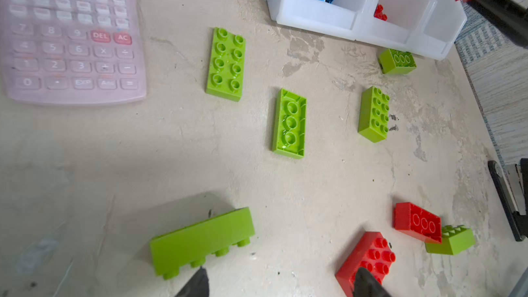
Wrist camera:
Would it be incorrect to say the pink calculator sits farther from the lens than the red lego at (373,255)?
yes
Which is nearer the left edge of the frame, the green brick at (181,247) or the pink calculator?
the pink calculator
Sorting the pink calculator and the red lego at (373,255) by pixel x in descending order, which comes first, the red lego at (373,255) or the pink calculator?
the red lego
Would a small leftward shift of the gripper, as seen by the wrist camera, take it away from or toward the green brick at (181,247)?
toward
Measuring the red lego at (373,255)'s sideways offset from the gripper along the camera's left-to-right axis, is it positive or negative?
positive
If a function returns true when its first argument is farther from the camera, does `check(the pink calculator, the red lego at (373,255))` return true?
no
